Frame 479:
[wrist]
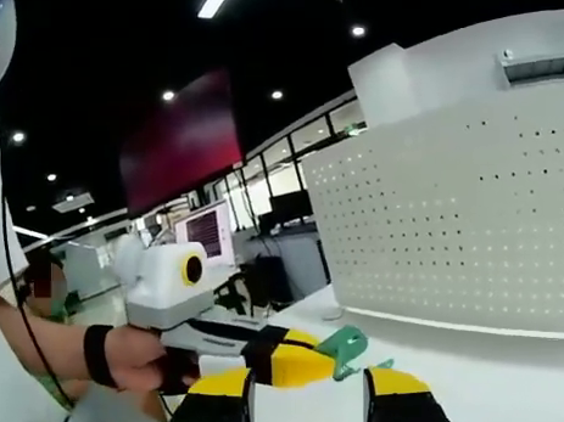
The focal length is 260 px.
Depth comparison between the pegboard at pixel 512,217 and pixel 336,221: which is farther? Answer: pixel 336,221
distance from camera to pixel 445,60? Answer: 79.0 inches
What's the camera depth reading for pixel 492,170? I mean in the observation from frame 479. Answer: 10.5 inches
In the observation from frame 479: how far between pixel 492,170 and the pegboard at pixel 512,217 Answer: 2.8 inches
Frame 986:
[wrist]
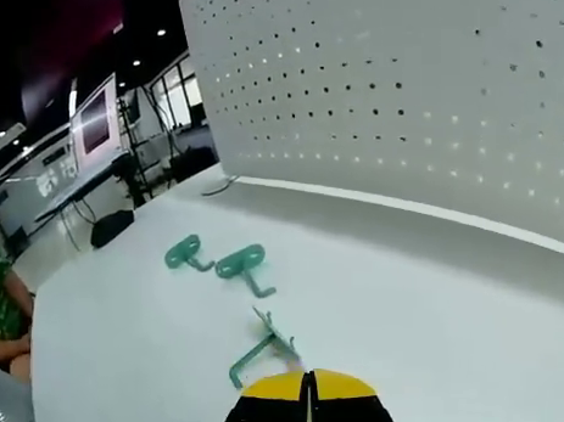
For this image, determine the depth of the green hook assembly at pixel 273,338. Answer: 5.8 inches
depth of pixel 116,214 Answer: 16.1 inches
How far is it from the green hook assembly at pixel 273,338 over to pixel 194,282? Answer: 4.1 inches
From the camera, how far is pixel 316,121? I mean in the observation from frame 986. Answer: 10.9 inches
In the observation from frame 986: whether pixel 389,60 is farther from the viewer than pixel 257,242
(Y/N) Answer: N
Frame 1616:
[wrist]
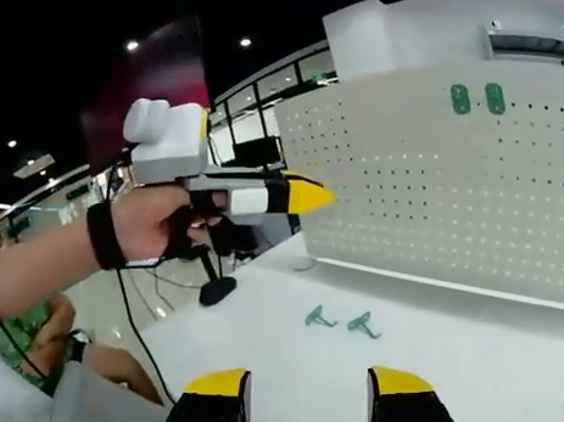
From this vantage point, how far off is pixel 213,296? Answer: 20.8 inches
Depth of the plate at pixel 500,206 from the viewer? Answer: 10.8 inches
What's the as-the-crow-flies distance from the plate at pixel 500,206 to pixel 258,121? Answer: 193.4 inches
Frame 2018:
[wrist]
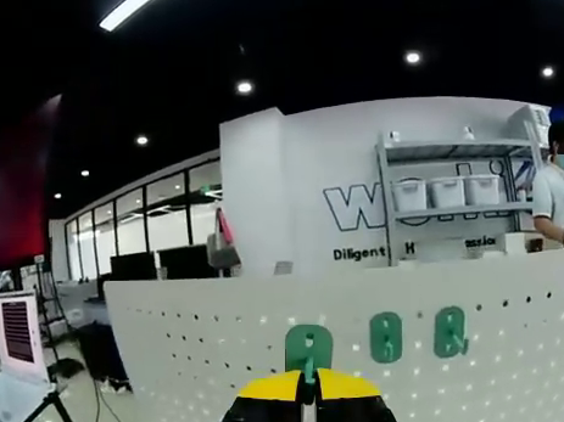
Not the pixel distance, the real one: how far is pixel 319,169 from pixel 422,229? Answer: 47.5 inches
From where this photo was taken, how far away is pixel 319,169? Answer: 105.0 inches
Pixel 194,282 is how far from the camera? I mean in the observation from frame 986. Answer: 8.6 inches
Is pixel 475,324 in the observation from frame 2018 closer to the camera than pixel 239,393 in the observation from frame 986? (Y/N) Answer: N
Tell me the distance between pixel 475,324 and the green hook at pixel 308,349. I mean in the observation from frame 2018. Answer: 5.6 inches
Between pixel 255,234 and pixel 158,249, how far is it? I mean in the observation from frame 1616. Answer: 98.5 inches
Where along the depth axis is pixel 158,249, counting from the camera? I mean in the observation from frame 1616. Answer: 8.6 inches
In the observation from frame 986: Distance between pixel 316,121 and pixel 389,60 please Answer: 4.3 inches
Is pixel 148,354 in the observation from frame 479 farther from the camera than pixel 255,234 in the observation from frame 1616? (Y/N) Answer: N
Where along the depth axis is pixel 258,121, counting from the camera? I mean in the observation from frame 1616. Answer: 189.0 inches
